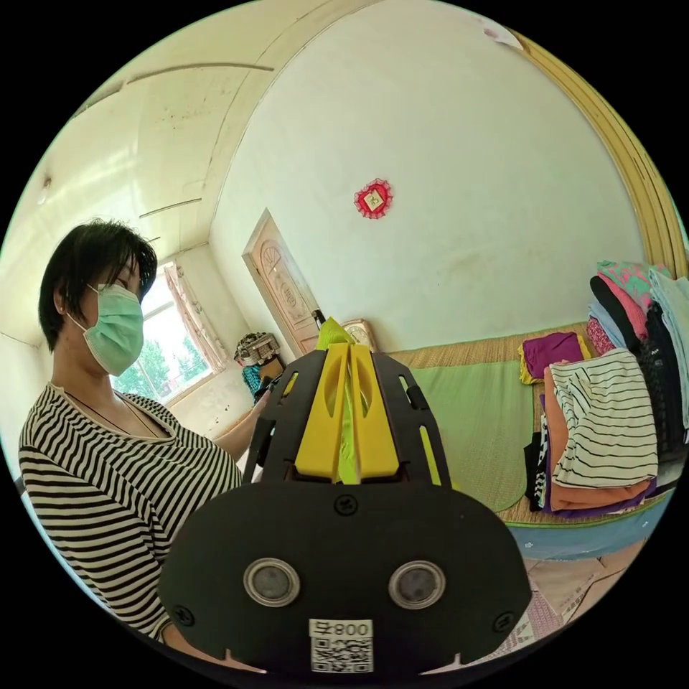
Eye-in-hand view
| deeper object, point (317, 269) vs point (248, 387) | point (248, 387) |
| deeper object, point (342, 208) vs point (502, 350) | point (342, 208) |
| deeper object, point (270, 324) vs point (273, 230) | point (270, 324) |
| point (248, 387) ↔ point (342, 208) distance | 9 ft |
| Euclidean point (270, 324)–point (395, 433) | 9 ft |
